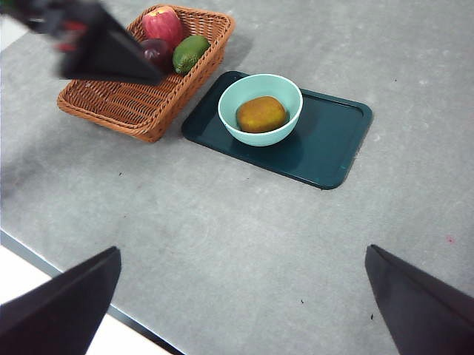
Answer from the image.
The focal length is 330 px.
Suppose the plate near (333, 141) moved straight down the image without any sideways drift. Would it end up in the left half of the frame? Answer in JSON.
Answer: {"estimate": "no"}
In a list sorted by decreasing x-coordinate, would an object exactly at the image centre come before or after the plate near (333, 141)? Answer in JSON.
Answer: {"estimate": "after"}
